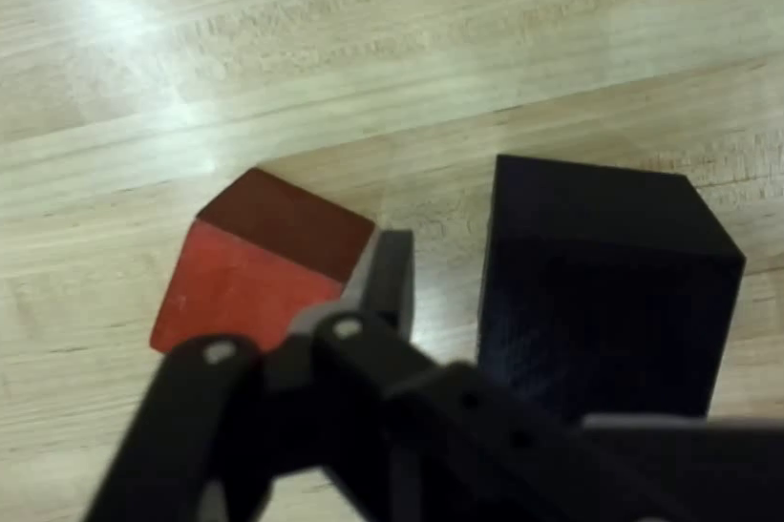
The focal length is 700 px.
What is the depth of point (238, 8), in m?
0.236
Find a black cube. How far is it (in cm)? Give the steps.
Location: (607, 300)
Opposite edges: (483, 281), (733, 309)
Span in the image = sqrt((733 - 483)**2 + (309 - 281)**2) = 252 px
True span ~ 6.6 cm
Distance = focal length * true span / span in the image = 700 * 6.6 / 252 = 18.3 cm
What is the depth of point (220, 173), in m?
0.257
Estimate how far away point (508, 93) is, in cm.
23.9
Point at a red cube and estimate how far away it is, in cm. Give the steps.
Location: (243, 280)
Opposite edges: (180, 250), (326, 303)
Span in the image = sqrt((326 - 180)**2 + (303 - 250)**2) = 155 px
True span ~ 4.7 cm
Distance = focal length * true span / span in the image = 700 * 4.7 / 155 = 21.2 cm
